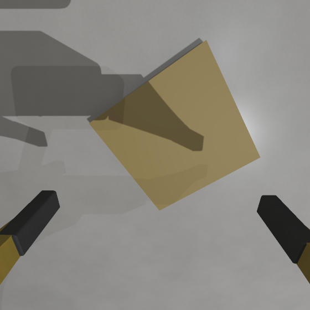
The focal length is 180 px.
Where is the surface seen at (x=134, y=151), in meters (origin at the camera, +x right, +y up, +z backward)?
(-0.016, 0.002, -0.141)

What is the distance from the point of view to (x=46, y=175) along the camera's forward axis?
15.6 centimetres

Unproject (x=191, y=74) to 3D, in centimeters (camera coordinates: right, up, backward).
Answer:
(2.4, 5.4, -12.0)

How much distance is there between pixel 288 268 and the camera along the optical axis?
206 mm

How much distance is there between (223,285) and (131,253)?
121 mm

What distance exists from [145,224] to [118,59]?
0.476ft

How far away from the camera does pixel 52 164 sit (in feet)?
0.497

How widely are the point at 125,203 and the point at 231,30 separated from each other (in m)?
0.156

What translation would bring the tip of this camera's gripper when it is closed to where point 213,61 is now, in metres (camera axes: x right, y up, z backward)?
(0.037, 0.085, -0.021)

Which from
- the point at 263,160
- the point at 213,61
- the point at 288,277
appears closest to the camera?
the point at 213,61

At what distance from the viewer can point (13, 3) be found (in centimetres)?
10.9

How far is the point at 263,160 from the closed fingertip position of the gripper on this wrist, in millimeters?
108

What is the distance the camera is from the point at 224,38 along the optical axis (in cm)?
11.8

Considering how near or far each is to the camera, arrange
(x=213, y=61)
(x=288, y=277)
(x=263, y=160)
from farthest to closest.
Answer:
1. (x=288, y=277)
2. (x=263, y=160)
3. (x=213, y=61)

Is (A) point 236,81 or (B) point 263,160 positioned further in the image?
(B) point 263,160

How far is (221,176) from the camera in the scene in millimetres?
150

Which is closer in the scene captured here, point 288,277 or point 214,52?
point 214,52

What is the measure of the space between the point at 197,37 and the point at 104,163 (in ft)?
0.374

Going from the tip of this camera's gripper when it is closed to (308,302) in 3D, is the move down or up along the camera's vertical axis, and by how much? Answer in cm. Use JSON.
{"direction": "down", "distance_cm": 16.5}

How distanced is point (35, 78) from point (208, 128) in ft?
0.419

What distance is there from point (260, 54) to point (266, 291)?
26.6cm

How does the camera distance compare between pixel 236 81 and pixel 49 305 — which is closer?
pixel 236 81

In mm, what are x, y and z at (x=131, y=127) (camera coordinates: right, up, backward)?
(-17, 20, -133)

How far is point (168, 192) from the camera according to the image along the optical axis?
156 millimetres

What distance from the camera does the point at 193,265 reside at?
0.664 feet

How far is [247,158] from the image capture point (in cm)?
14.4

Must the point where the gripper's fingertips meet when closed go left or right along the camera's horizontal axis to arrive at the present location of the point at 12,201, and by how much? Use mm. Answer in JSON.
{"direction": "left", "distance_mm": 132}
